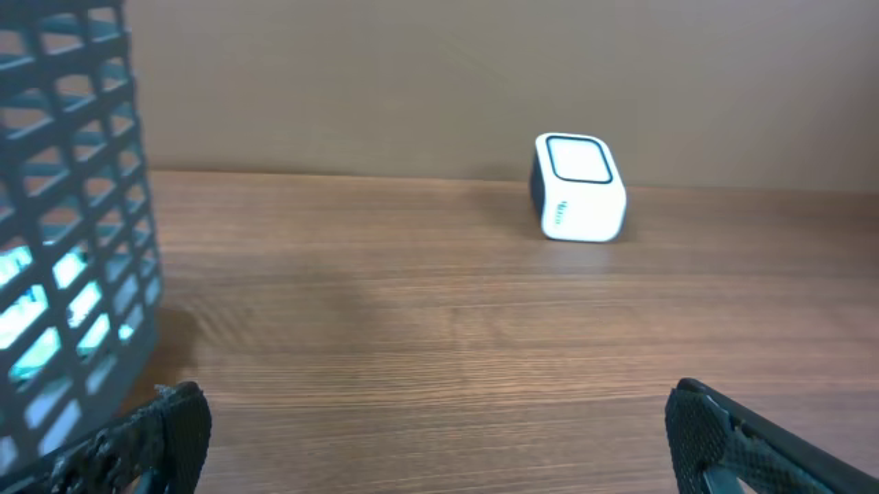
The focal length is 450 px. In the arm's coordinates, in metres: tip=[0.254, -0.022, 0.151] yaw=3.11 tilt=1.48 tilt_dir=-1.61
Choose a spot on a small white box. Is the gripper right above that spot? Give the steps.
Small white box: pixel (578, 191)
Spot straight below the gripper: below the image
Offset right in the image ≈ 0.159 m
Offset up in the image ≈ 0.384 m
Image right, in the arm's axes = (cos(yaw), sin(yaw)) = (cos(3.11), sin(3.11)) = (-1.000, 0.032)
Image up, in the arm's axes = (-sin(yaw), cos(yaw)) = (-0.032, -1.000)
Move = offset right × image right + offset up × image up = 0.159 × (-1.000, 0.032) + 0.384 × (-0.032, -1.000) = (-0.171, -0.379) m
Target = tip + move = (0.254, -0.022) + (-0.171, -0.379) = (0.083, -0.401) m
Length of the move = √((-0.171)² + (-0.379)²) = 0.416 m
Lined up (within 0.02 m)? 0.416 ≥ 0.02, so no
